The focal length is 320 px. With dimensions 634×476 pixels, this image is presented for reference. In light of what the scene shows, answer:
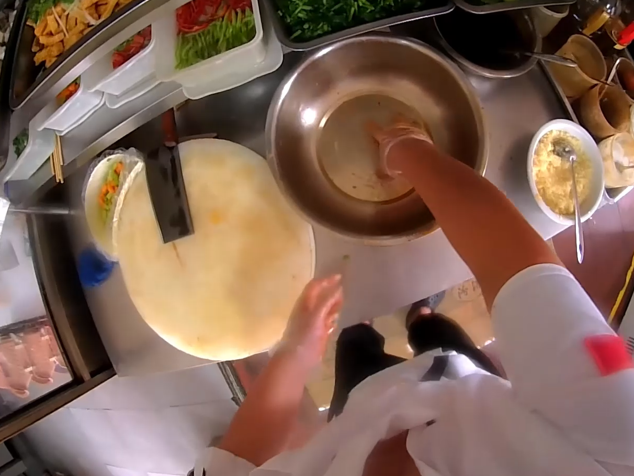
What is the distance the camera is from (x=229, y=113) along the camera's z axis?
2.432ft

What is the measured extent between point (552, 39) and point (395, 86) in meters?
0.50

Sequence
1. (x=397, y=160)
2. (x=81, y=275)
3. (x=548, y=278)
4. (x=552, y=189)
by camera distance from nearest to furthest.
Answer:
(x=548, y=278)
(x=397, y=160)
(x=552, y=189)
(x=81, y=275)

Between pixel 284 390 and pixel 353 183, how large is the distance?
0.42 m

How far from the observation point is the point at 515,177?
65.4 centimetres

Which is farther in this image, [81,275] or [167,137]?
[81,275]

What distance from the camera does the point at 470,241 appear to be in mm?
335

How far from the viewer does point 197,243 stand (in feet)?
2.11

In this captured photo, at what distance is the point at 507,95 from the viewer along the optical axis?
1.994ft

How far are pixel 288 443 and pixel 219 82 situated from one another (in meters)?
0.57

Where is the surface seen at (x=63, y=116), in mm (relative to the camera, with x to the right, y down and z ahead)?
(-540, -224, 478)

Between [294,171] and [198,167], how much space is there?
210 mm

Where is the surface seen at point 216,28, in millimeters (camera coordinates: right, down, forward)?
(-176, -337, 429)

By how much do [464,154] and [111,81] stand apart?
652mm

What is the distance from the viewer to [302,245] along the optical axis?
0.63m

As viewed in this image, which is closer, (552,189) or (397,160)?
(397,160)

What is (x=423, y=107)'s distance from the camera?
1.834 ft

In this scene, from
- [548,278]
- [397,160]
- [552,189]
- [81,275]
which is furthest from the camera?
[81,275]

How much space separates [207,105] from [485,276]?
72.1cm

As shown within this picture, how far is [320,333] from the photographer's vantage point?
48.0 cm

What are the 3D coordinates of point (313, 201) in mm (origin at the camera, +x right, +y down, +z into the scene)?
(-7, -69, 611)

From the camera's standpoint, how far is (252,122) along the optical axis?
75.6cm
